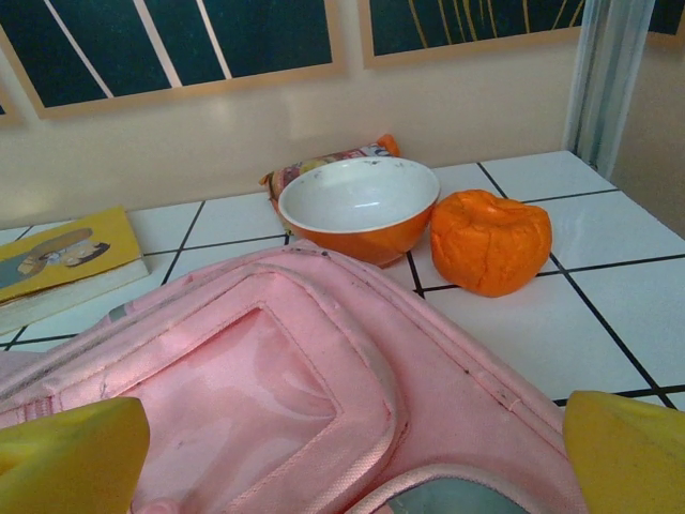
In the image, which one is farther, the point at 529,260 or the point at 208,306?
the point at 529,260

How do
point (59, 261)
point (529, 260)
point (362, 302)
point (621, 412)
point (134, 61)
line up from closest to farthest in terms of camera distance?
point (621, 412)
point (362, 302)
point (529, 260)
point (59, 261)
point (134, 61)

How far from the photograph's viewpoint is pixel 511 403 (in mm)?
144

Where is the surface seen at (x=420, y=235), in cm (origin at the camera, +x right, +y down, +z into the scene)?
(5.4, -1.8, 29.2)

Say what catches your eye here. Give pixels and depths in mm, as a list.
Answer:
- orange-and-white bowl (359, 206): 351 mm
- orange fruit (489, 240): 253 mm

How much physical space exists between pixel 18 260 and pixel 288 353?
0.342 meters

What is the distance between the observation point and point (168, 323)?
195mm

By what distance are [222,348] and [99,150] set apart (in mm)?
388

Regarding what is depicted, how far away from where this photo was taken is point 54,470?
6.6 centimetres

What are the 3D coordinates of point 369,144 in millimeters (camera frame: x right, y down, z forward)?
(31, -132, 476)

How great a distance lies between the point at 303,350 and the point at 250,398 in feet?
0.092

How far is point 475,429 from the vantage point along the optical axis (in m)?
0.139

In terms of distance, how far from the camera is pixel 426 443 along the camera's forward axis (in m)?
0.137

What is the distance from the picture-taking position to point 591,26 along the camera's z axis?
1.355ft

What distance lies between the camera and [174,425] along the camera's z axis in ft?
0.556

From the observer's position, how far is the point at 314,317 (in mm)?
180

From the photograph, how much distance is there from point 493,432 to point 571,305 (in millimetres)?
161

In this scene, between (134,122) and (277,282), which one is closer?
(277,282)
